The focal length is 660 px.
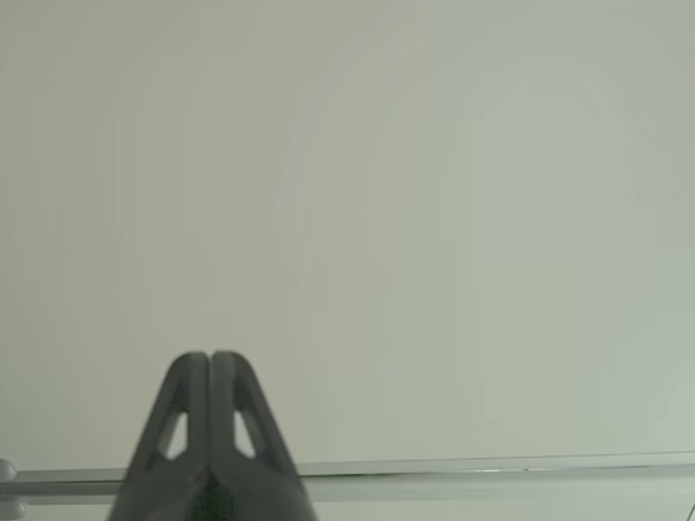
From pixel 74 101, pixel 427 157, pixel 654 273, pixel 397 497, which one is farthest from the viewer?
pixel 397 497

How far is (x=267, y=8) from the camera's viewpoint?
622mm

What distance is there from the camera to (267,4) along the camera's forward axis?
621mm

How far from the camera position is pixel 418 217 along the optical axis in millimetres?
754

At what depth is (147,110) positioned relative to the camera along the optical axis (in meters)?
0.643

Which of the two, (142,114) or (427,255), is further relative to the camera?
(427,255)

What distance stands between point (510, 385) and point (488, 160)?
1.040ft

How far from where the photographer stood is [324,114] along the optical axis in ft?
2.231

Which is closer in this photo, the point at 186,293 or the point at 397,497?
the point at 186,293

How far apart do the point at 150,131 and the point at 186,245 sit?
13.3 centimetres

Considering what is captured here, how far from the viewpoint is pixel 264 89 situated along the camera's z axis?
657 mm

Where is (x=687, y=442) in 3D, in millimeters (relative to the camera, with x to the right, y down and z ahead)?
(474, 259, 990)

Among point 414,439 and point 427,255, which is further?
point 414,439

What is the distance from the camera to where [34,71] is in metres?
0.605

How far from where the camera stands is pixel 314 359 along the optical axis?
0.823m

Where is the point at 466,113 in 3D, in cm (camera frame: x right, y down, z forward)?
(11.7, -14.6, 70.6)

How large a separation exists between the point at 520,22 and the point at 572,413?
20.50 inches

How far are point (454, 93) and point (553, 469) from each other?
0.578 m

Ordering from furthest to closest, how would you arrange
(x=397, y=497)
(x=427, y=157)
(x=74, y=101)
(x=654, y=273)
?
1. (x=397, y=497)
2. (x=654, y=273)
3. (x=427, y=157)
4. (x=74, y=101)

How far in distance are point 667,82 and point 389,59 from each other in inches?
11.08

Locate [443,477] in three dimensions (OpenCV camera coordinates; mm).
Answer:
(139, 313, 959)

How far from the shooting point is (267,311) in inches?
30.65

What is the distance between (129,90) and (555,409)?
26.58 inches
